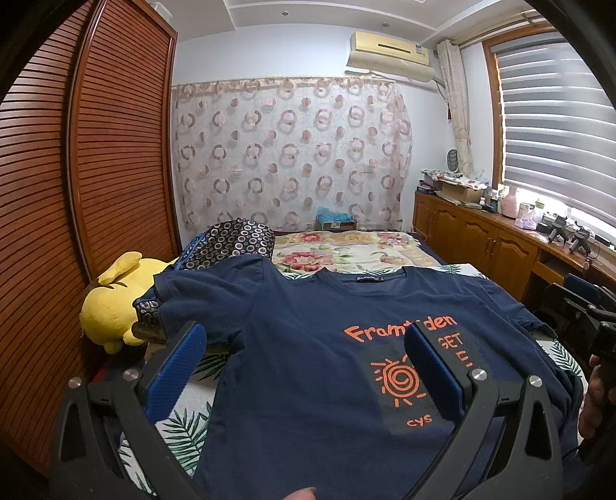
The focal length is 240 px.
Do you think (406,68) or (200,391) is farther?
(406,68)

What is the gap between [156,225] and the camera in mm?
1028

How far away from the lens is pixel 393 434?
17.8cm

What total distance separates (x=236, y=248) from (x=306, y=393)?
0.983 feet

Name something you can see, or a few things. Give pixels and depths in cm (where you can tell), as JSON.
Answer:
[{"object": "dark ring-patterned pillow", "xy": [231, 242]}, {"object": "yellow plush toy", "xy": [112, 308], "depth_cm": 45.2}]

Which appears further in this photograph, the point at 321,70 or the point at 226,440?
the point at 321,70

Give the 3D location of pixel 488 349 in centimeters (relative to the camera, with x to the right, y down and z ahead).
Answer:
(28.1, 14.5, 26.2)

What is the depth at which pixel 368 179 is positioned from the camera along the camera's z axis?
2.116m

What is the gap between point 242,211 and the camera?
7.022ft

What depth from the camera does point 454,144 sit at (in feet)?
6.306

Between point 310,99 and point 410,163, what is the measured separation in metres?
1.161

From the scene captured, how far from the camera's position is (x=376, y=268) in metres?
1.144

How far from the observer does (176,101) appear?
1.644 m

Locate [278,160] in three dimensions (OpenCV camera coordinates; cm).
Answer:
(-24.3, -85.1, 200.7)

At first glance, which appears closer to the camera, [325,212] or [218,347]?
[218,347]

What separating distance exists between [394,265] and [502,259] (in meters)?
0.799

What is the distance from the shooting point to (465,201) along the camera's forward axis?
4.980ft

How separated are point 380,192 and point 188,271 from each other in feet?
6.954
